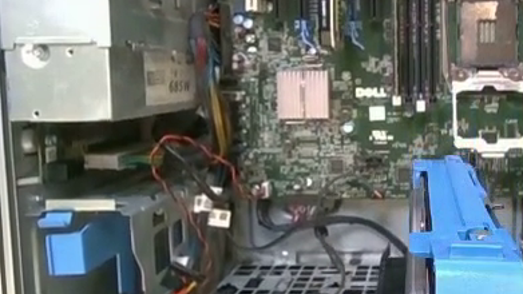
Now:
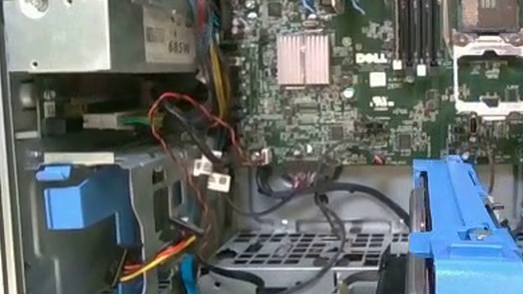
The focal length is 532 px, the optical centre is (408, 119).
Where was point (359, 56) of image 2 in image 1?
[358, 91]
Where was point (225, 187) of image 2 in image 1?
[225, 223]
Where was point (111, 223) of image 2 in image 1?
[112, 266]
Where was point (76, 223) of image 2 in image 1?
[78, 269]
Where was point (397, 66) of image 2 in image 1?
[397, 100]
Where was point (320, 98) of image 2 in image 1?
[319, 131]
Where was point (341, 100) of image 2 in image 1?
[341, 134]
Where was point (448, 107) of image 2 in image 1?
[447, 142]
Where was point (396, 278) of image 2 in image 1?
on the gripper
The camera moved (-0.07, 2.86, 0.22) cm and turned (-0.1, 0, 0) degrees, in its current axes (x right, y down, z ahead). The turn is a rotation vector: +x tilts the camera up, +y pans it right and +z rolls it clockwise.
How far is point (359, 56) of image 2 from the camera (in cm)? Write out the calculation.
Match in image 1: (358, 91)
Lens distortion: small
With the camera's turn undone = (358, 91) rotated by (0.1, 0, 0) degrees = (358, 90)
Shift in y = 90 − 56 = 34 px
Pixels from centre = 90 − 119 = -29 px
Depth = (focal length × move down − pixels from centre × move ahead) / shift = (532 × 2.86 − (-29) × 0.22) / 34 = (1521.52 − (-6.38)) / 34 = 1527.9 / 34 = 44.9 cm
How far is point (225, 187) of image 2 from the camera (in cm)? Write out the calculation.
Match in image 1: (225, 223)
Lens distortion: small
With the camera's turn undone = (225, 223) rotated by (0.1, 0, 0) degrees = (225, 222)
Shift in y = 222 − 187 = 35 px
Pixels from centre = 222 − 119 = 103 px
Depth = (focal length × move down − pixels from centre × move ahead) / shift = (532 × 2.86 − 103 × 0.22) / 35 = (1521.52 − 22.66) / 35 = 1498.86 / 35 = 42.8 cm
